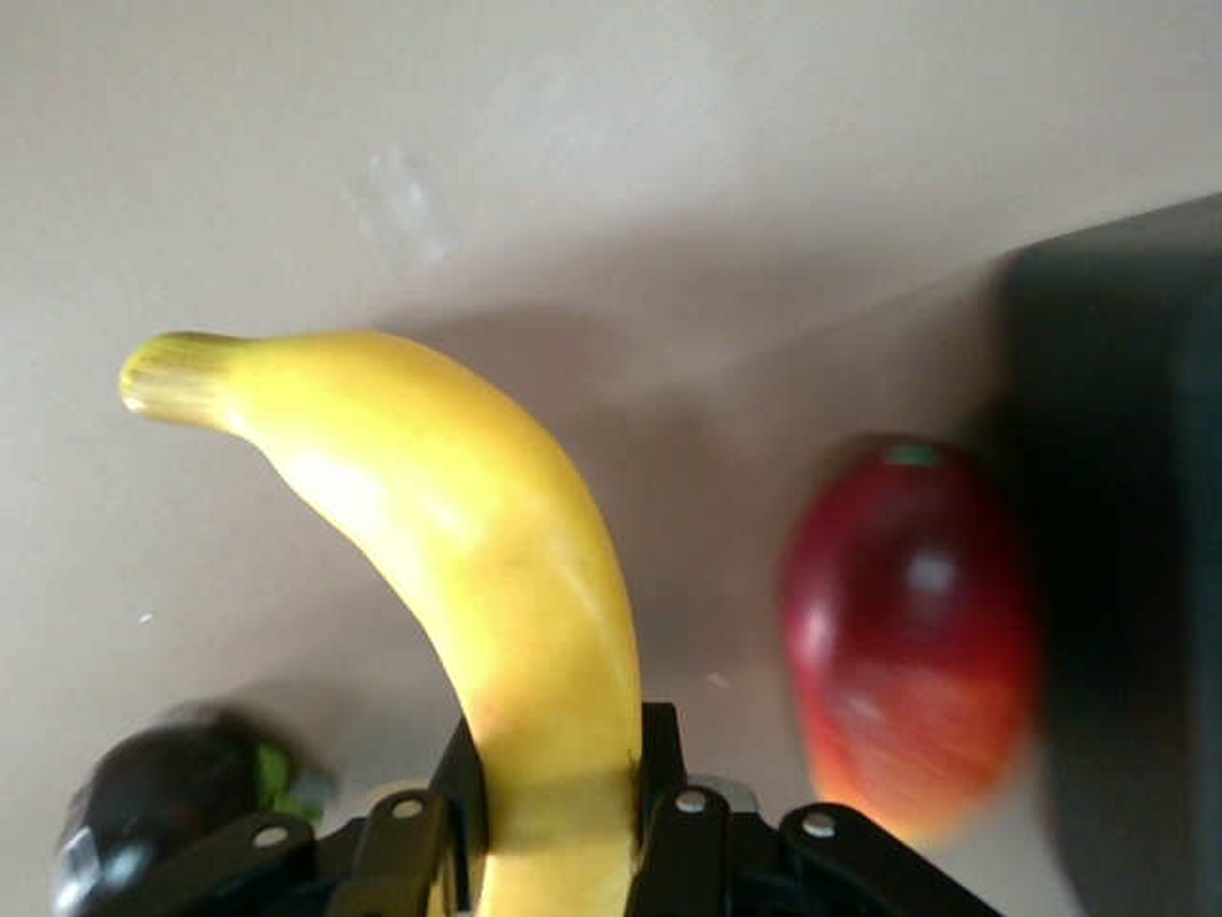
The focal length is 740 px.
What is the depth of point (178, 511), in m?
0.230
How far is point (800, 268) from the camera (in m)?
0.195
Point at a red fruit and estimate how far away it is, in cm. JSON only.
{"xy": [905, 597], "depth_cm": 17.2}
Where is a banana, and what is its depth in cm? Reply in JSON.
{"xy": [413, 457], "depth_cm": 12.9}
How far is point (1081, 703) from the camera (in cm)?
19.9
